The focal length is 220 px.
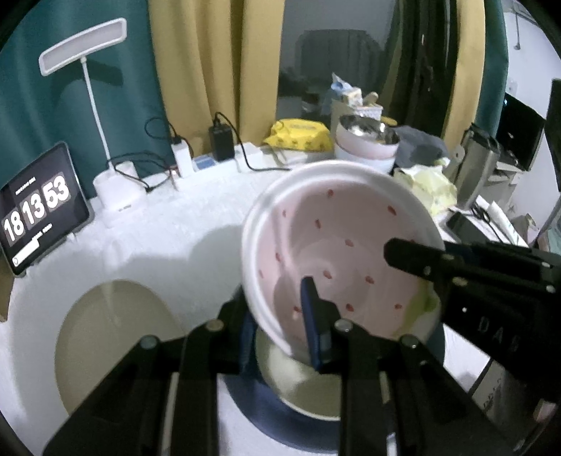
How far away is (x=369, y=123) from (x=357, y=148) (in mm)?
92

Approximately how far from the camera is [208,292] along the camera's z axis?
0.242 m

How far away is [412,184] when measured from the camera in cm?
31.3

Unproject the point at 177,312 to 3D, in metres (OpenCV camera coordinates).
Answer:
(-0.117, 0.096, 0.220)

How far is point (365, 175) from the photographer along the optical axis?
0.136 m

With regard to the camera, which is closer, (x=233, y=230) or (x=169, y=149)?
(x=233, y=230)

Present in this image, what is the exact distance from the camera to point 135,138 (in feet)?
1.188

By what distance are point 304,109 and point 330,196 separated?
29.03 inches

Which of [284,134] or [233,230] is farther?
[284,134]

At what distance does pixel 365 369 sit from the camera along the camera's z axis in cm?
5.3

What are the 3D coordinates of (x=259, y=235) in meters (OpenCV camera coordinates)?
(-0.011, 0.004, 0.112)

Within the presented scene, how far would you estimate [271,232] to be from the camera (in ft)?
0.415

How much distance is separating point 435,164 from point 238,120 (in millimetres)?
461

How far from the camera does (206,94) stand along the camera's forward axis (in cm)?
34.0

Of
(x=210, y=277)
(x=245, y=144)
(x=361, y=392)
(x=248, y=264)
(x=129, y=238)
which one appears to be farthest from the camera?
(x=245, y=144)

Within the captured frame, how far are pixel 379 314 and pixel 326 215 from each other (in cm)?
8.0

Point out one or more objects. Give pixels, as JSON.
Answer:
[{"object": "cream dish", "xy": [307, 389]}]

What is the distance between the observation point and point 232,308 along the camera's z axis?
3.57 inches
